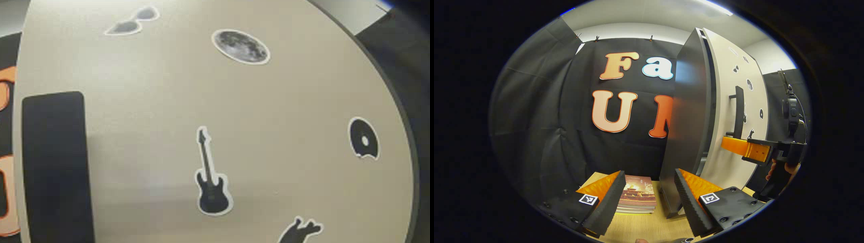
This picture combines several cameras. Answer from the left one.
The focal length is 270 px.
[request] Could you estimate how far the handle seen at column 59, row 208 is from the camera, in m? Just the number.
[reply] 0.087
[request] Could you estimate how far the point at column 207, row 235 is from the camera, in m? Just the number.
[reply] 0.143
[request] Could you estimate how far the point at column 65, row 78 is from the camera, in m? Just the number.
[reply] 0.141
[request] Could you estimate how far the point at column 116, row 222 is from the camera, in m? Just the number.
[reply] 0.124
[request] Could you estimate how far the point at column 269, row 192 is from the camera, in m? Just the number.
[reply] 0.167
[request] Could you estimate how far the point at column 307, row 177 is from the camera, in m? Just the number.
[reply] 0.184
